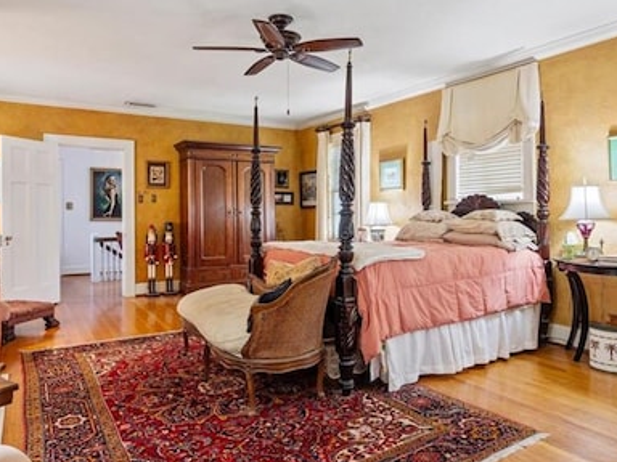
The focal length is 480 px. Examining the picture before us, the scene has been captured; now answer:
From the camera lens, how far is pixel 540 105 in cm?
414

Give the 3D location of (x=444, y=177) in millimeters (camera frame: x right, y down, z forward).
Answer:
(1522, -608, 5252)

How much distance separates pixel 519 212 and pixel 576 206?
31.5 inches

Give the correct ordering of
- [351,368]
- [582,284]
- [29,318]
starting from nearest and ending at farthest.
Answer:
[351,368] < [582,284] < [29,318]

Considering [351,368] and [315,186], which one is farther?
[315,186]

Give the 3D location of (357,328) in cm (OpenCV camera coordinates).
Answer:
(33, 62, 315)

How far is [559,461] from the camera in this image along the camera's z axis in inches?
89.1

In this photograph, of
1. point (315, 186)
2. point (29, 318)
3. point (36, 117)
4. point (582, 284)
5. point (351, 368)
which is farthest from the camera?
point (315, 186)

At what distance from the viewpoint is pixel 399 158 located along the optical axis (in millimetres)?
5844

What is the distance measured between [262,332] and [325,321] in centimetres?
60

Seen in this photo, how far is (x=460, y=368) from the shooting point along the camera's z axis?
3.50 meters

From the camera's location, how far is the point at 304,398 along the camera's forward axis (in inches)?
120

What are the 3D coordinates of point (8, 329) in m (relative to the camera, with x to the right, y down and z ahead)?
(-2.76, 0.90, 4.63)

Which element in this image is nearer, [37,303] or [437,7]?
[437,7]

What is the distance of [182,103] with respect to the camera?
6426mm

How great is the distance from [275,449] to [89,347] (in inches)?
98.5

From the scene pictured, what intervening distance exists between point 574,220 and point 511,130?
1060 mm

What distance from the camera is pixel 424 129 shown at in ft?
17.9

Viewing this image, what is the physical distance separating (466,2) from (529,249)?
2.09 metres

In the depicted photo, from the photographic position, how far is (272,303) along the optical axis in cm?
273

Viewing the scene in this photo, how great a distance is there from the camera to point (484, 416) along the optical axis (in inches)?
108

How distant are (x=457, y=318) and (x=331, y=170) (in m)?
3.94

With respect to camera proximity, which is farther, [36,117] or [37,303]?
[36,117]
